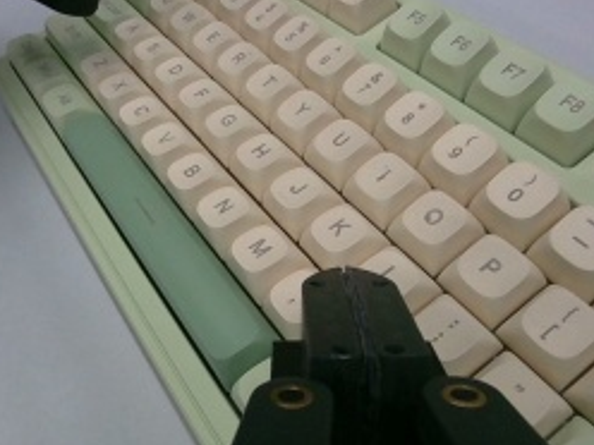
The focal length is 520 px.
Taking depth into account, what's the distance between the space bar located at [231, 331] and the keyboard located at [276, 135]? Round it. 7 centimeters.
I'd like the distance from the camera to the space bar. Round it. 13 centimeters.
